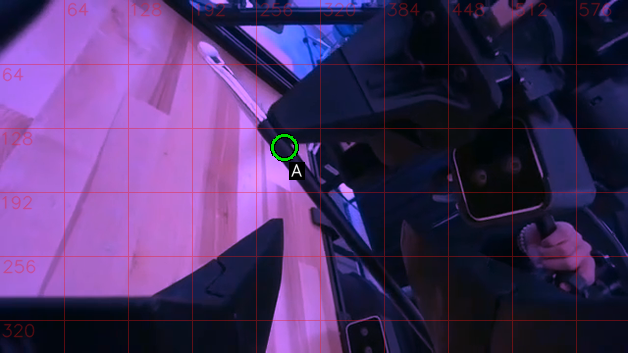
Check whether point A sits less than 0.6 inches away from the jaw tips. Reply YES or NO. NO
